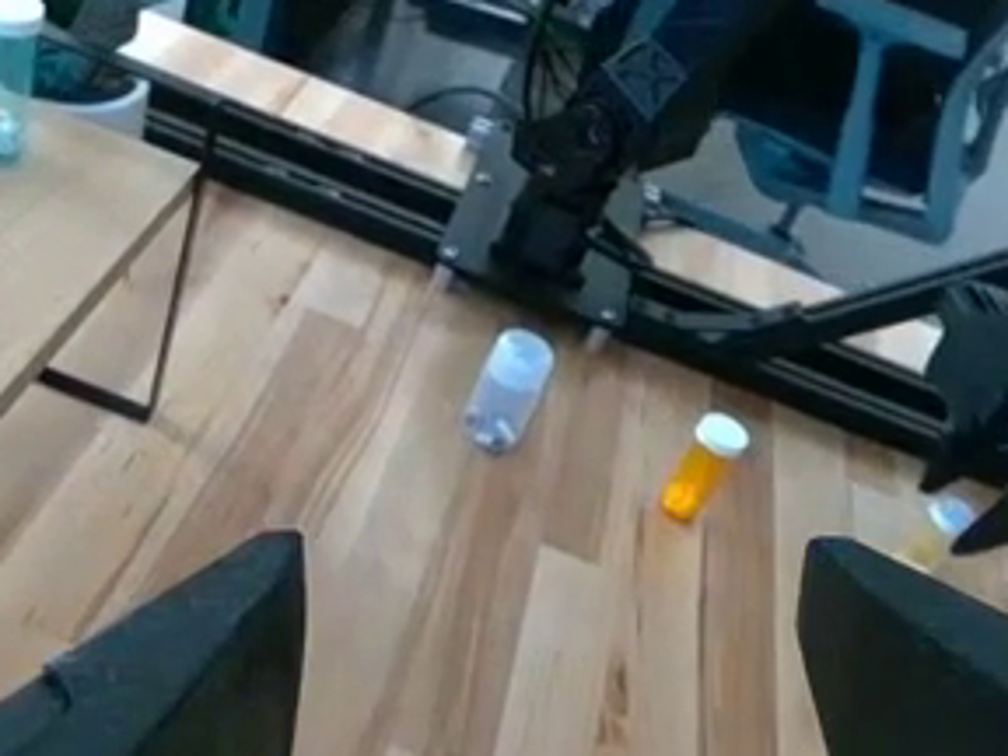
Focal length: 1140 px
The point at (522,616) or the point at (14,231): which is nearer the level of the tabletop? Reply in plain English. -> Of the point at (522,616) and the point at (14,231), the point at (522,616) is lower.
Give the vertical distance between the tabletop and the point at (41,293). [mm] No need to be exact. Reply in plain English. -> Relative to the tabletop, the height of the point at (41,293) is 148 millimetres.
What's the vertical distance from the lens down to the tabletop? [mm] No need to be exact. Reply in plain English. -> The camera is 412 millimetres above the tabletop.
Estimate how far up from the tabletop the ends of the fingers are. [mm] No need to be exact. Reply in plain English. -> The tool tip's height over the tabletop is 333 millimetres.
